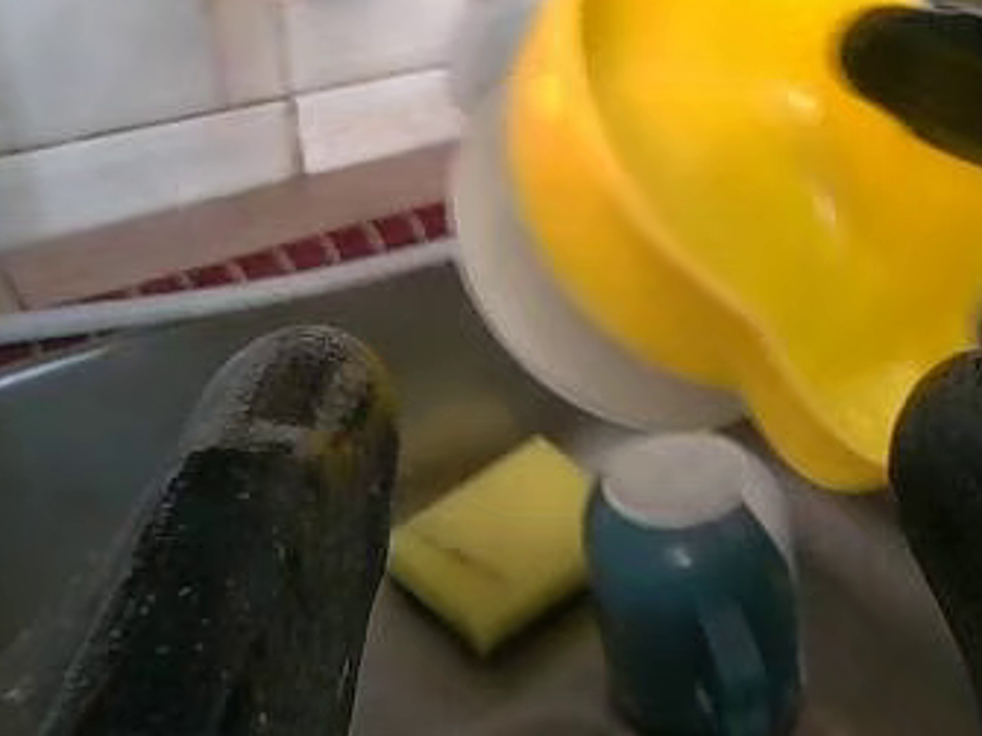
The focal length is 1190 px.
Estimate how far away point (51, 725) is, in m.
0.058
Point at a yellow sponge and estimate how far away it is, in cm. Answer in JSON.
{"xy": [491, 555], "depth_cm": 49.5}
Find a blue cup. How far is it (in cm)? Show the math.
Pixel: (687, 517)
Edges: (595, 611), (796, 587)
Apparent size = √((796 − 595)² + (611 − 587)²) = 202 px
Real size ≈ 7.3 cm
Depth = focal length × real size ÷ apparent size = 1190 × 7.3 ÷ 202 = 43.0 cm
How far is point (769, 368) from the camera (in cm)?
20.8
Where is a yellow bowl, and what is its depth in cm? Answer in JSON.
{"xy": [740, 218], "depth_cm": 25.9}
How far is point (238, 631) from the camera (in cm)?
6.3
